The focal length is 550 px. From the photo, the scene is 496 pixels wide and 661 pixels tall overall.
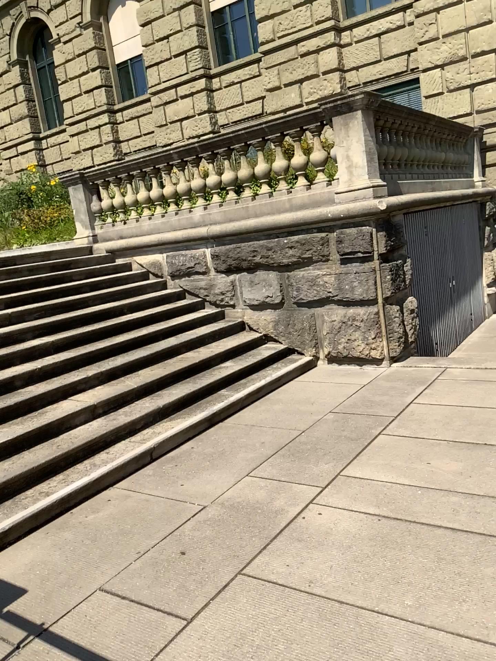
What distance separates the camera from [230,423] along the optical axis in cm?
489

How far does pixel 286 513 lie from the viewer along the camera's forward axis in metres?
3.17

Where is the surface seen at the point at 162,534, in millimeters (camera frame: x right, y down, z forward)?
(-476, 1198, 3119)

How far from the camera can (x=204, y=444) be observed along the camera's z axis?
4488mm

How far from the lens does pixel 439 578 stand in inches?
95.4

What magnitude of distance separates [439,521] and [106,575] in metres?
1.74

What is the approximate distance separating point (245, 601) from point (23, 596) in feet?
3.77

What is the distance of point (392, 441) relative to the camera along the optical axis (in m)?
4.02

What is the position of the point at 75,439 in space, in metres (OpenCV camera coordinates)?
(-1.34, 0.90, 4.28)

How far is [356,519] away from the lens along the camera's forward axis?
9.88ft

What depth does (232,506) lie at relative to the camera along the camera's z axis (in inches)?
132

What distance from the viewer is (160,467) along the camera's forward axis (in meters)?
4.04

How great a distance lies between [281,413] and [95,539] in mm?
2209

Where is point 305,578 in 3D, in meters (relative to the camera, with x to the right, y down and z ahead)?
(0.27, 1.18, 2.55)

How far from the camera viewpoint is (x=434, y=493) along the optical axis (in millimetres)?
3197

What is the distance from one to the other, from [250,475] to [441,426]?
1.56 meters
